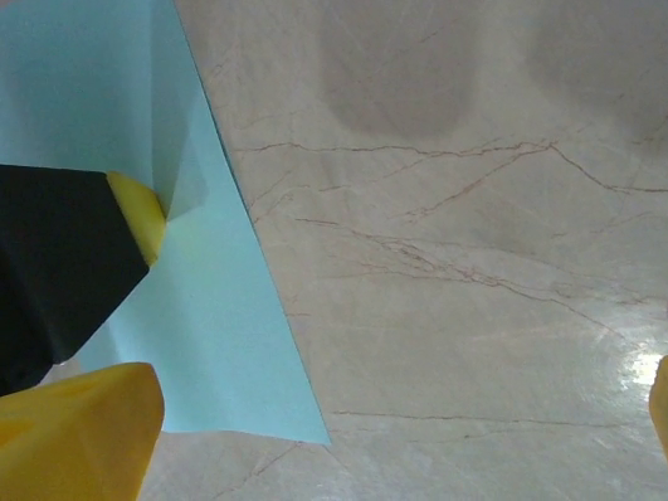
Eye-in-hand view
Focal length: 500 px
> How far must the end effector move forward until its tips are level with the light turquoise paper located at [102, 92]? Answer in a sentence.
Measured along the approach axis, the fingertips are short of the light turquoise paper located at [102, 92] by 12.9 cm.
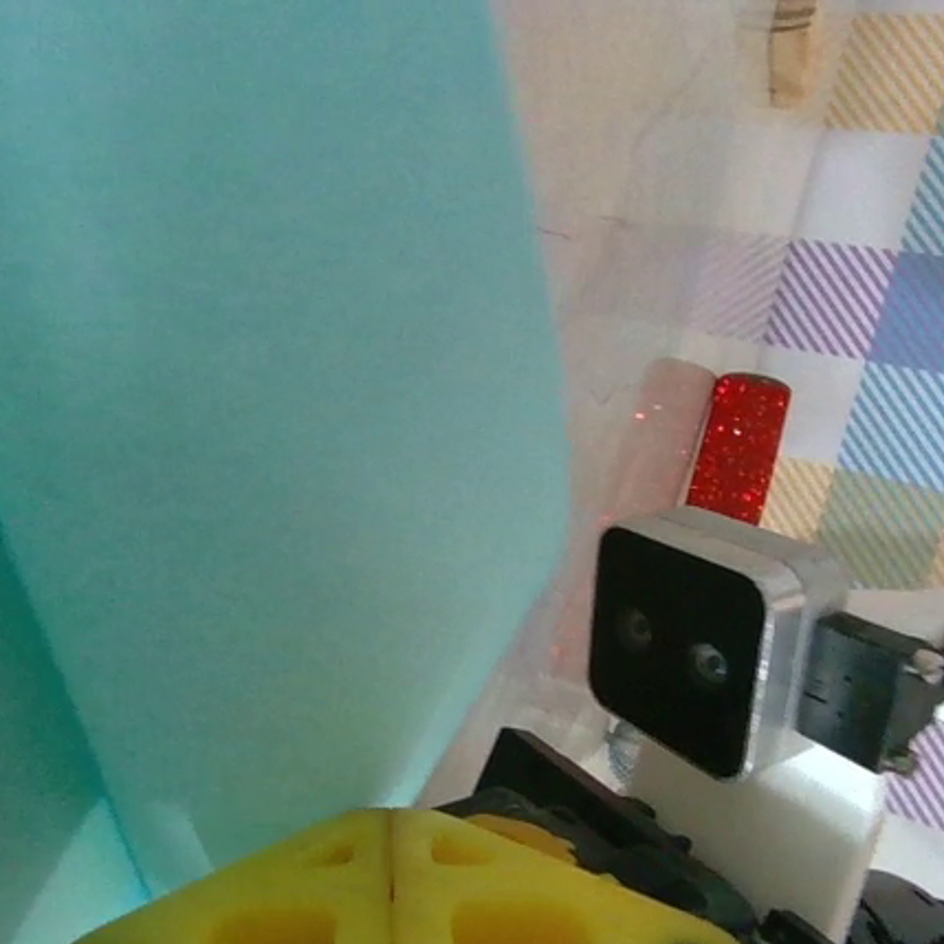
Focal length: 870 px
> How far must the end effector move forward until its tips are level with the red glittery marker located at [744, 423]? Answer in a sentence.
Measured along the approach axis, the fingertips are short of the red glittery marker located at [744, 423] by 36.6 cm.
